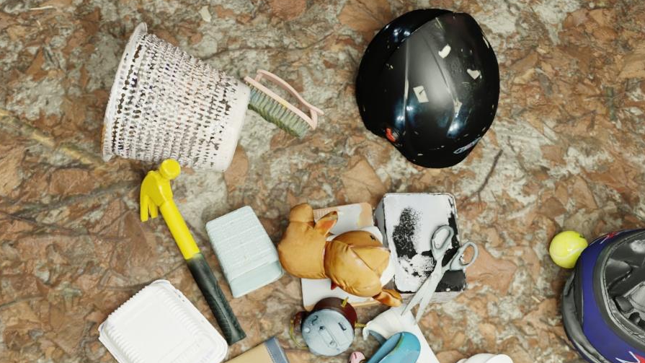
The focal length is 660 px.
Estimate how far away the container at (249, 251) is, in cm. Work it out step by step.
Edges: (230, 212), (261, 287)
True size across the line of sight ≈ 13.0 cm
Size in pixels = √((261 - 230)² + (287 - 212)²) = 81 px
Depth = focal length · true size / size in pixels = 660 · 13.0 / 81 = 105.9 cm
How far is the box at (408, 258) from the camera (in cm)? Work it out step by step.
Edges: (300, 279), (466, 279)
True size across the line of sight ≈ 27.4 cm
Size in pixels = 466 - 300 = 166 px
Depth = focal length · true size / size in pixels = 660 · 27.4 / 166 = 108.9 cm
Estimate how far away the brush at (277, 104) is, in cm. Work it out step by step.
Edges: (245, 76), (313, 129)
True size across the line of sight ≈ 15.2 cm
Size in pixels = √((313 - 245)² + (129 - 76)²) = 86 px
Depth = focal length · true size / size in pixels = 660 · 15.2 / 86 = 116.7 cm
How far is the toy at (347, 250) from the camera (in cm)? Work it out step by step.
Edges: (278, 257), (401, 296)
True size across the line of sight ≈ 19.1 cm
Size in pixels = √((401 - 278)² + (296 - 257)²) = 129 px
Depth = focal length · true size / size in pixels = 660 · 19.1 / 129 = 97.7 cm
